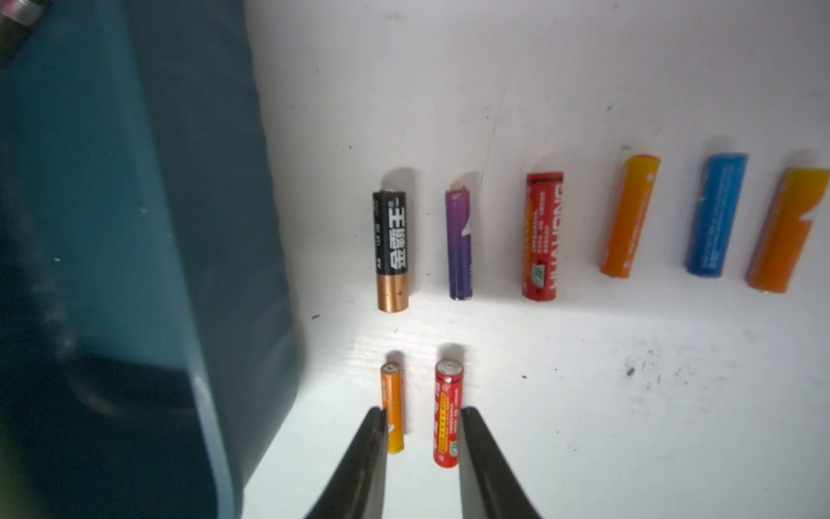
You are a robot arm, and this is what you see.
Query: Do you know how far the fingertips are from the red battery? Measure in centimetres. Answer in JSON.
Result: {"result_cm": 4.5}
